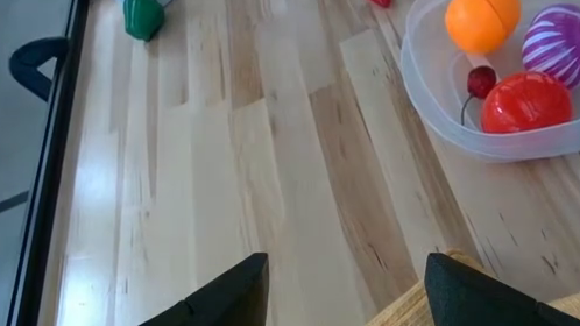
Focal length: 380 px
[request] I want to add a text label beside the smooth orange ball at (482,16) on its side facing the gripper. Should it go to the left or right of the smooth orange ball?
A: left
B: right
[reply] A: left
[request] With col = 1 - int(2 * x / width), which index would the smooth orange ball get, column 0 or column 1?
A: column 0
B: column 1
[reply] A: column 0
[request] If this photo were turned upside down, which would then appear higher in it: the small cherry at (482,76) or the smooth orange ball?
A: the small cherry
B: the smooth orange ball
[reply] A: the small cherry
